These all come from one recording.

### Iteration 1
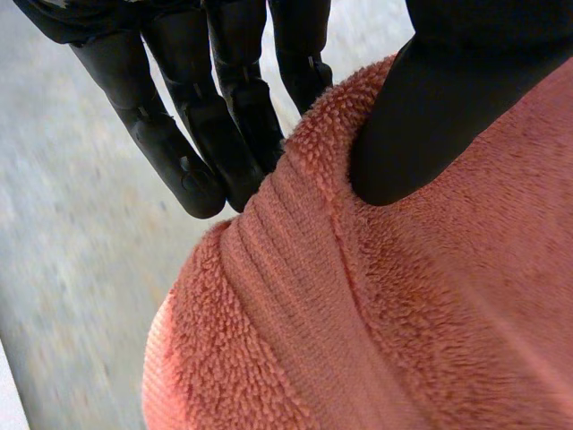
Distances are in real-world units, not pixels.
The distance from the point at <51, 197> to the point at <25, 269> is 133 millimeters.
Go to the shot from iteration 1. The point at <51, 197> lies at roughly 626 millimeters from the camera.

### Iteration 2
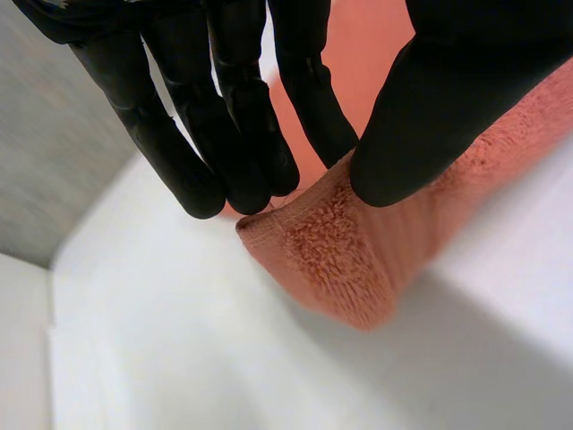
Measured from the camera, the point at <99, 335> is 414 millimeters away.

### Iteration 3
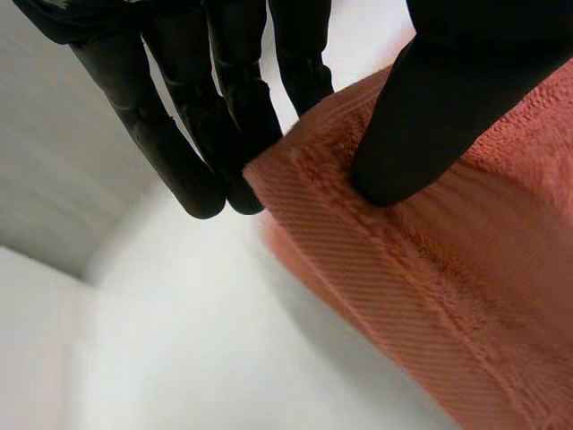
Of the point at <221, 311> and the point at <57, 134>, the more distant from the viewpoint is the point at <57, 134>.
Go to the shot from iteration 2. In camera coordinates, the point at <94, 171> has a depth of 587 millimeters.
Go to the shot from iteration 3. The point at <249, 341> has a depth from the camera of 283 millimeters.
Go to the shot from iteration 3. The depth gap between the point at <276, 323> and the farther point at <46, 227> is 260 millimeters.
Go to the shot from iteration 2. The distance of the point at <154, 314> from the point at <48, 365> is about 189 millimeters.
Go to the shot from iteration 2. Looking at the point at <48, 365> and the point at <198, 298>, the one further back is the point at <48, 365>.
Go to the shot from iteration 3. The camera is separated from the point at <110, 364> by 400 millimeters.
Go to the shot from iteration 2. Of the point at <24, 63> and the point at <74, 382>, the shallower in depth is the point at <74, 382>.
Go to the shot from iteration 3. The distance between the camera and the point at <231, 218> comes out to 413 millimeters.
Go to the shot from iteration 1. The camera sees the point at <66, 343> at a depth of 515 millimeters.
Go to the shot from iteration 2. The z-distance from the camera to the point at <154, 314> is 374 millimeters.
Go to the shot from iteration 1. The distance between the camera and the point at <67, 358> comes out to 503 millimeters.
